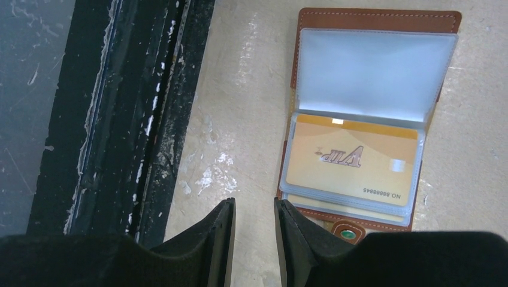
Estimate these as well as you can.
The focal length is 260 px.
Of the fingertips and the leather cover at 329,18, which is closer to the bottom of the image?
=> the fingertips
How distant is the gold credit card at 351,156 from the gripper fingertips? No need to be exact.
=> approx. 3 in
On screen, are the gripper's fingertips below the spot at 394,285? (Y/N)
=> N
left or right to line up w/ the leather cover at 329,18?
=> right
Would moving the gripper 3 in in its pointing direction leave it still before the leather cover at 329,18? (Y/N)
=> Y
